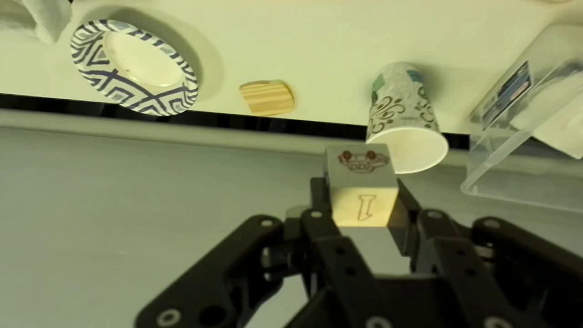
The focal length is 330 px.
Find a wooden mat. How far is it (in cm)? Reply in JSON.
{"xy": [268, 98], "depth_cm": 47.0}
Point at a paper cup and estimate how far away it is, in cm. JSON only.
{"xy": [401, 103], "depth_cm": 35.5}
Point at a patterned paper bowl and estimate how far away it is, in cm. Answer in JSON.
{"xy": [141, 63], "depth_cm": 44.5}
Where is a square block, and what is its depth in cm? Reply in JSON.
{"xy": [362, 184], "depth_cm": 14.4}
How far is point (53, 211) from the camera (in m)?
0.507
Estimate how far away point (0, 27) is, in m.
0.316
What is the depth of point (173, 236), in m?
0.484
